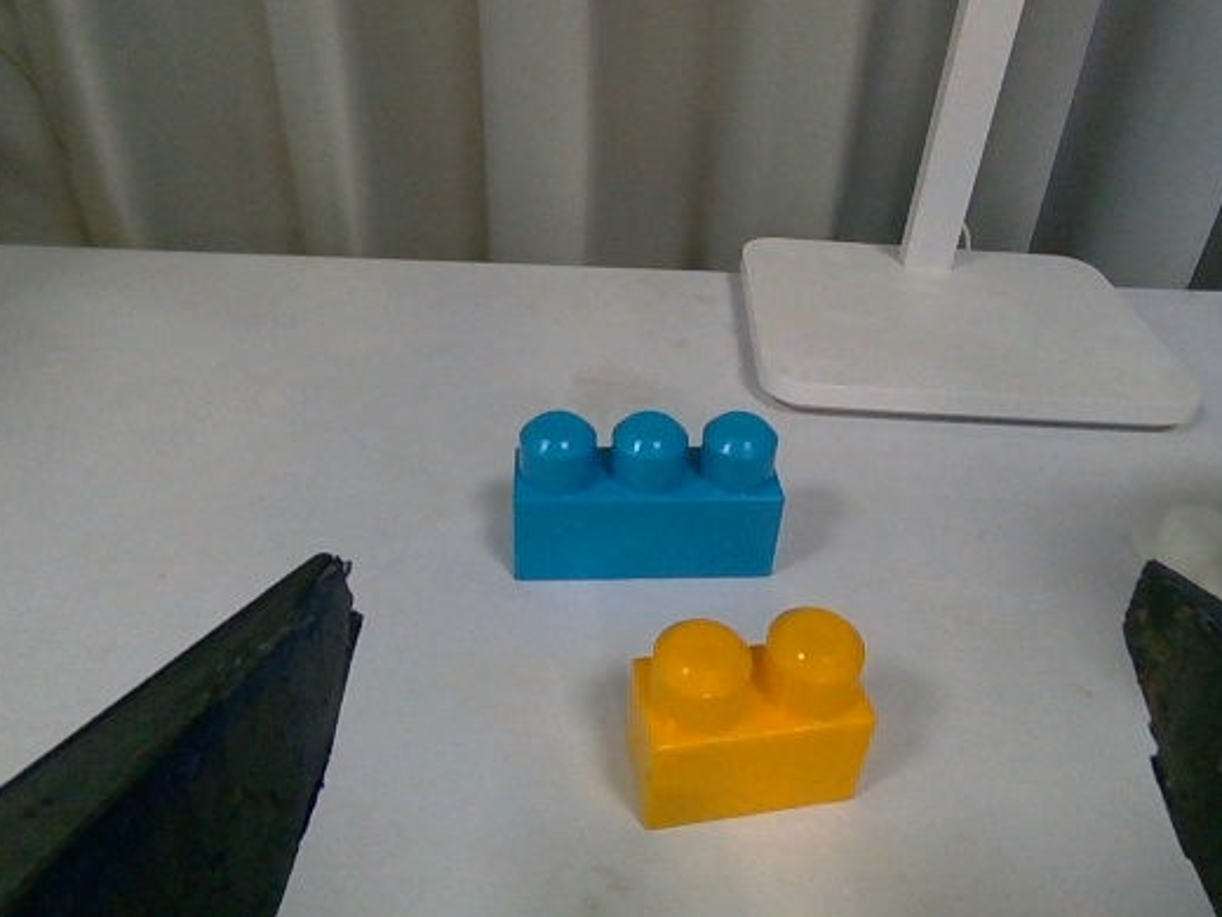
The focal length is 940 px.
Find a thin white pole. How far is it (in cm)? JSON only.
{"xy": [978, 38], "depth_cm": 47.3}
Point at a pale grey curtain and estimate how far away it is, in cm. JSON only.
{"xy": [482, 38], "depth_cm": 57.0}
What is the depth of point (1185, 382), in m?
0.462
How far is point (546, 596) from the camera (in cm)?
34.2
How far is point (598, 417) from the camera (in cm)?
44.3
